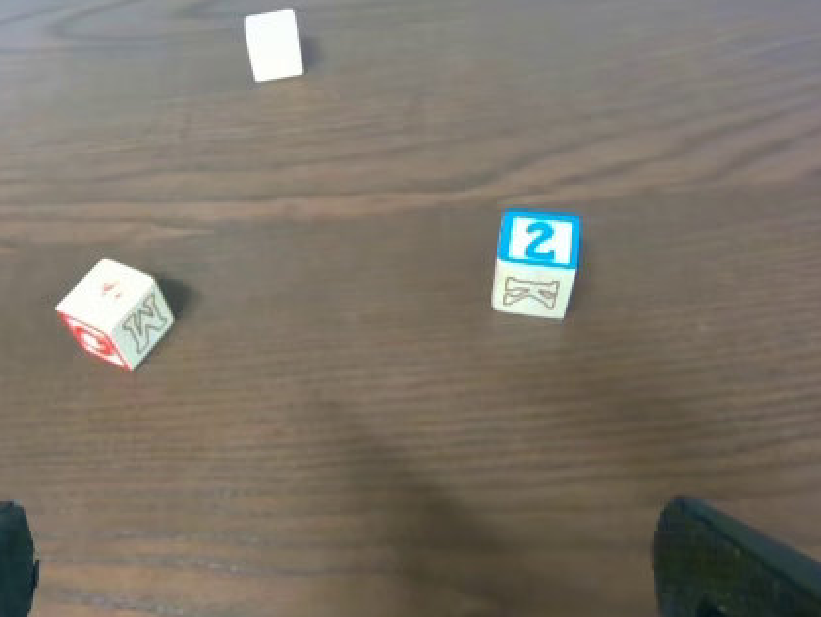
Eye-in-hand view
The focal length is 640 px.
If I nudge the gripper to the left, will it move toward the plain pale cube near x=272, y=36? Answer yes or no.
yes

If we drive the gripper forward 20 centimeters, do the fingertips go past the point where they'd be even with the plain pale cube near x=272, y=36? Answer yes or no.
no

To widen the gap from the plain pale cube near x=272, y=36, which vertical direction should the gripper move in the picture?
down

